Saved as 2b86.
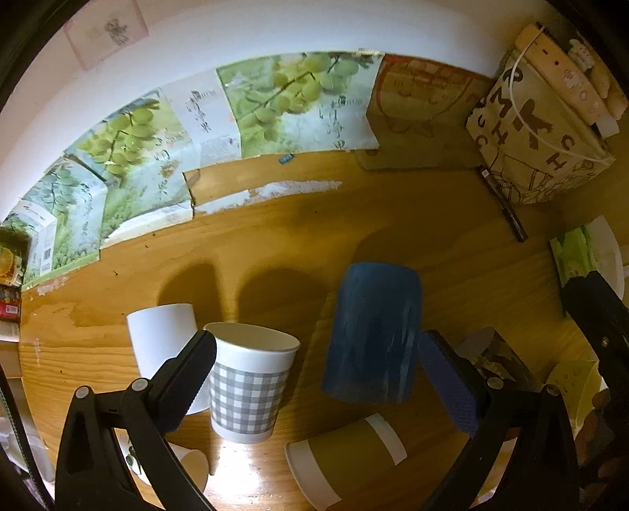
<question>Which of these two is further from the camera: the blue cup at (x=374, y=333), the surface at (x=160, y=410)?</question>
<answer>The blue cup at (x=374, y=333)</answer>
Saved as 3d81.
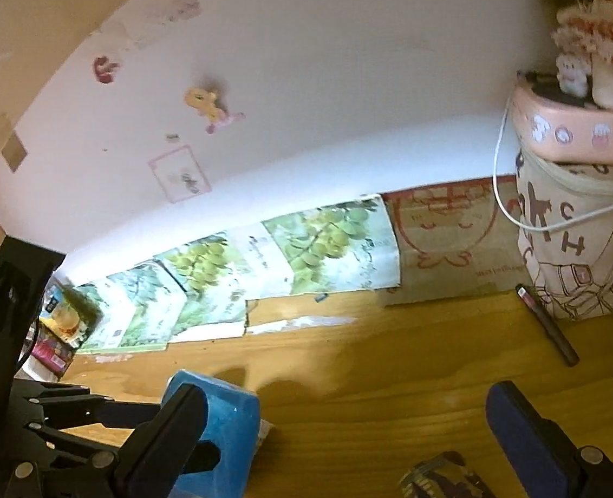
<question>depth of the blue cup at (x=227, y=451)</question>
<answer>Around 0.167 m</answer>
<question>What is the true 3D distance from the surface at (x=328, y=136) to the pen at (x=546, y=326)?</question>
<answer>Around 0.300 m</answer>
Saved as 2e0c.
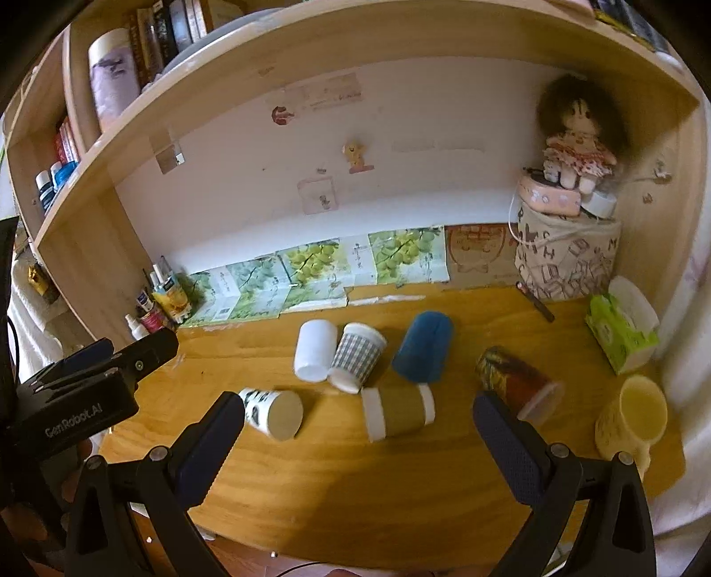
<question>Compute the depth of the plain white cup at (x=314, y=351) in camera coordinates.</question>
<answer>Around 0.410 m</answer>
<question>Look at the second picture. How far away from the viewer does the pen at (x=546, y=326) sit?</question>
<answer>Around 0.262 m</answer>
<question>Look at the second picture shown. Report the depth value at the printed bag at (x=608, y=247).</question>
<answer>Around 0.195 m</answer>
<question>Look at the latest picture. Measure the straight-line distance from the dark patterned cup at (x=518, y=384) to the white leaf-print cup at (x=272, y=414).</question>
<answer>Around 0.303 m</answer>
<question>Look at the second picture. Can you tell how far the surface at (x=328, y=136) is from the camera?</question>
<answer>Around 0.342 m</answer>
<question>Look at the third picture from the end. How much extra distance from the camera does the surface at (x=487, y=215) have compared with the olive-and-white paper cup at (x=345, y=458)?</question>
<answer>Around 0.103 m</answer>
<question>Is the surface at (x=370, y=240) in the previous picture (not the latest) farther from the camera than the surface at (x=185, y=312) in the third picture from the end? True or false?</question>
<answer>True</answer>
